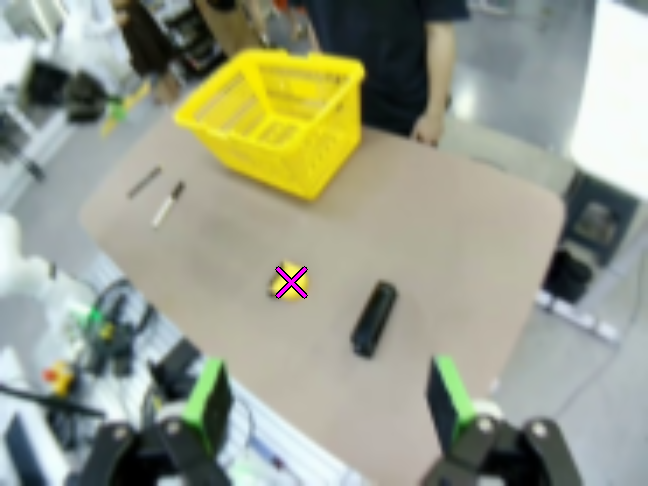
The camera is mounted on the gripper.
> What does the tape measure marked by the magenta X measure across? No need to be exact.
0.06 metres
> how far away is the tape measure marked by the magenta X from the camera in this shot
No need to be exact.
0.63 metres
